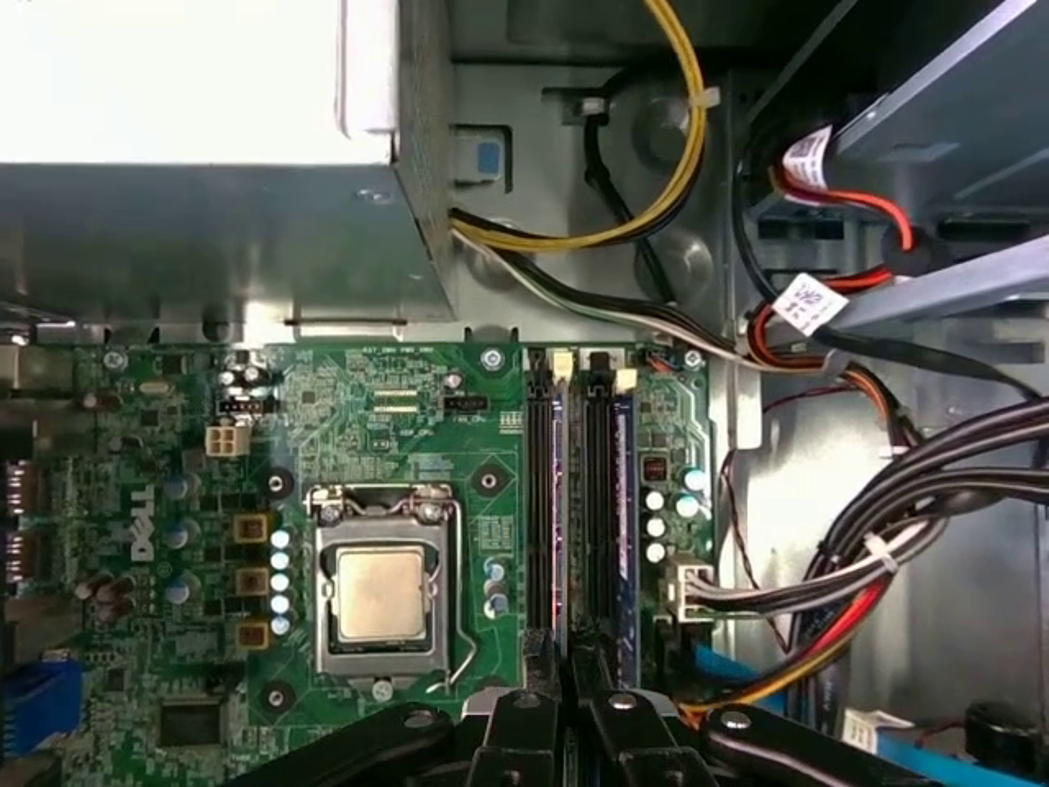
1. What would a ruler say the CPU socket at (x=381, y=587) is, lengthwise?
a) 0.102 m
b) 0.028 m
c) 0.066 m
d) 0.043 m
c)
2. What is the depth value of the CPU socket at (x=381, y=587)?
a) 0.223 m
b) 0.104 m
a)
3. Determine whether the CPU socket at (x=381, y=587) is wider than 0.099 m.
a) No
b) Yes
a)
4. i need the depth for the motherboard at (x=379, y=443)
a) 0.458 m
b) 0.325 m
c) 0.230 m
c)
